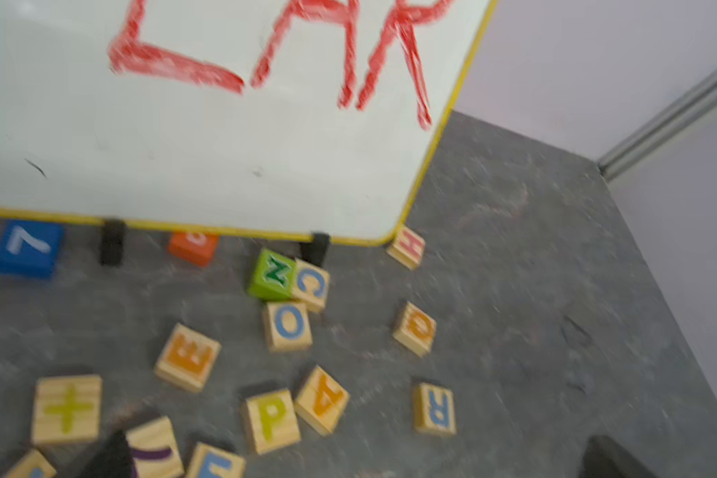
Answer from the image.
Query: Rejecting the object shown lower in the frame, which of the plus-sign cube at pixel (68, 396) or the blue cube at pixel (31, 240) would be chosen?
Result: the blue cube
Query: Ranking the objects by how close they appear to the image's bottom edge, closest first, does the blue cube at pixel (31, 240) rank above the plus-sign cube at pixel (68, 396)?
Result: no
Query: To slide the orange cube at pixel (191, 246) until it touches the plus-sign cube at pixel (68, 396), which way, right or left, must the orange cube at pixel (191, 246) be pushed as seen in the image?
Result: left
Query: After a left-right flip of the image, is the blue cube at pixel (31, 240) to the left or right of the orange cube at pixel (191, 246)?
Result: right
